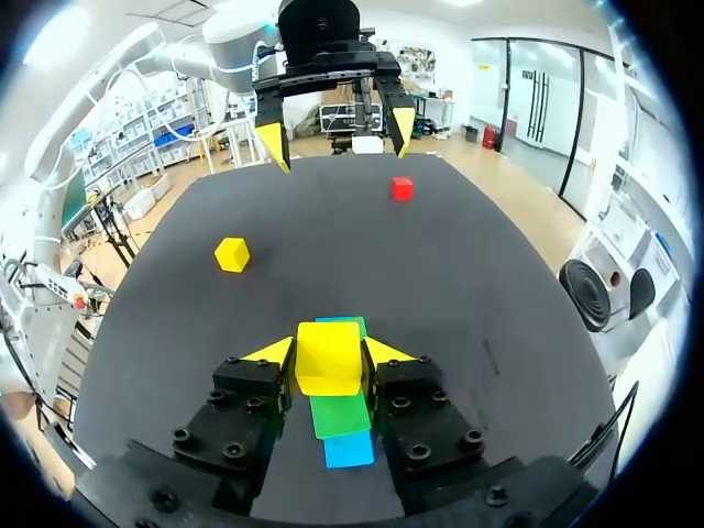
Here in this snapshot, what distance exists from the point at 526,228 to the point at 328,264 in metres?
2.119

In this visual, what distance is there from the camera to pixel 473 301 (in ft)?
0.715

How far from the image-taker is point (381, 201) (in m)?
0.374

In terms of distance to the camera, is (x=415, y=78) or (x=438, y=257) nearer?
(x=438, y=257)

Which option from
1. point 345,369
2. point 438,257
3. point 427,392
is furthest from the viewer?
point 438,257

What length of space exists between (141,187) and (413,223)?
346.4 cm

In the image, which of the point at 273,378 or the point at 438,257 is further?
the point at 438,257

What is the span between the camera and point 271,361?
81mm

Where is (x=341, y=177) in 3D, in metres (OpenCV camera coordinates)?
(0.010, -0.157, 0.449)

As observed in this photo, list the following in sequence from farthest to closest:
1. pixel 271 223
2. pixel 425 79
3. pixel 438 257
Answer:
pixel 425 79, pixel 271 223, pixel 438 257

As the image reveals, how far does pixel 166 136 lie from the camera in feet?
9.805

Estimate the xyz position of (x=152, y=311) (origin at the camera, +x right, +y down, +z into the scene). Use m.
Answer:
(-0.235, 0.072, 0.222)

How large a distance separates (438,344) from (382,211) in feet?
0.735

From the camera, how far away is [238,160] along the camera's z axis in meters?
2.527

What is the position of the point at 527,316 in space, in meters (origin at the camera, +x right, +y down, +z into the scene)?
(0.217, 0.069, 0.192)

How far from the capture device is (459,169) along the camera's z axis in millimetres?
2387

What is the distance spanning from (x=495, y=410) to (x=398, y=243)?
0.229 m

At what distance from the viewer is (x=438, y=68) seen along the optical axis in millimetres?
2980

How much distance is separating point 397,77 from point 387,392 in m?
0.231

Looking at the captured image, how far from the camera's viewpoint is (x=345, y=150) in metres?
2.671

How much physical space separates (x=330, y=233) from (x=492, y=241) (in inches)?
9.49

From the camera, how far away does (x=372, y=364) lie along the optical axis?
0.264 feet
